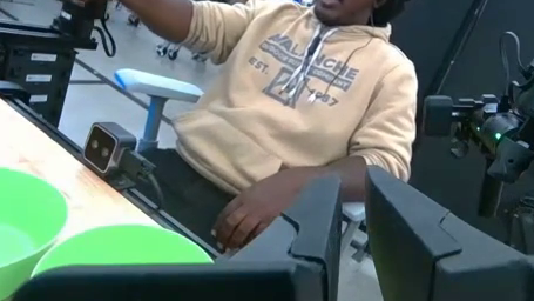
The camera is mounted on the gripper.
> Robot, how far up or down in your own frame do you need to shift to line up with the small round bowl @ (123, 243)?
Down 0.150 m
> For the next grasp on the small round bowl @ (123, 243), shift left or shift right?
Left
> Forward distance along the gripper's axis, fingertips to the small round bowl @ (123, 243)?
Roughly 0.154 m
